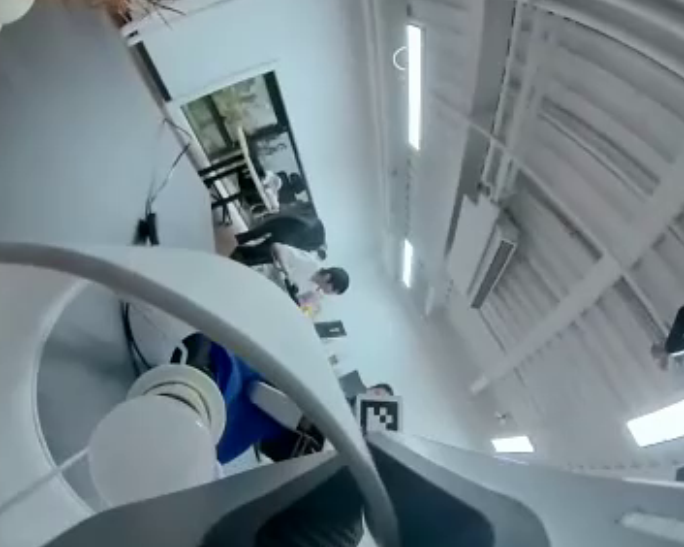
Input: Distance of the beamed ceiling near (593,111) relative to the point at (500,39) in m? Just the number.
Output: 0.89
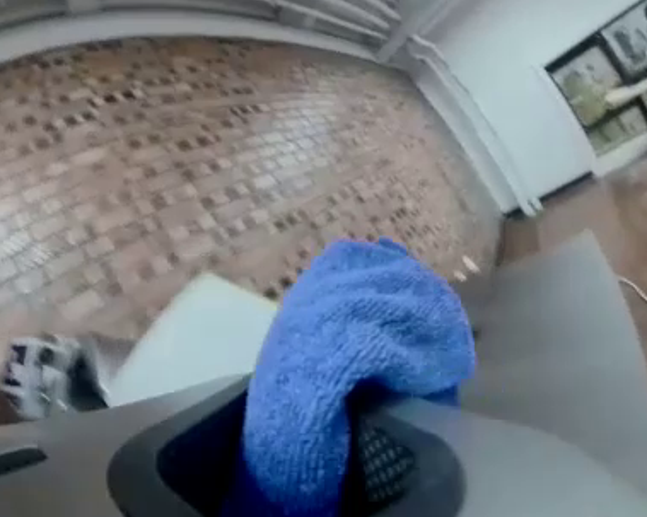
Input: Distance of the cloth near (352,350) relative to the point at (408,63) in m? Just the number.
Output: 3.93
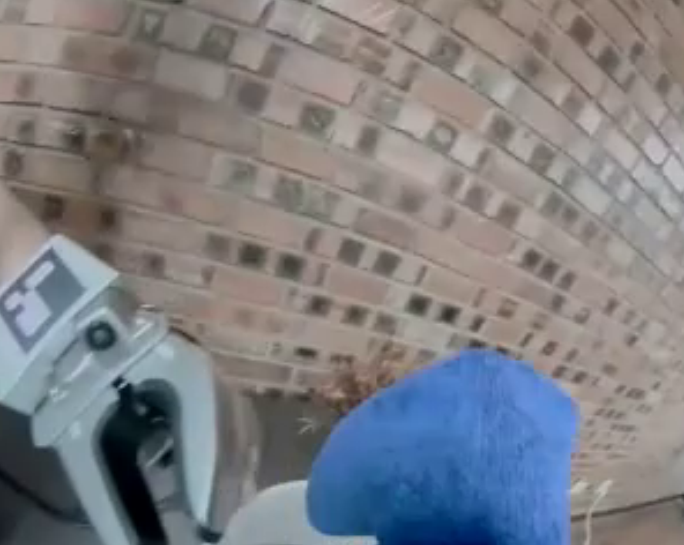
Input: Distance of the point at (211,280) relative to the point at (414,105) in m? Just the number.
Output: 0.46
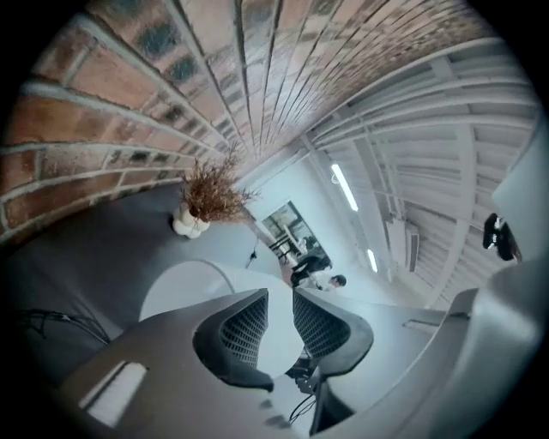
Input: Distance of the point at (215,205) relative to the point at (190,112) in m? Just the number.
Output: 0.22
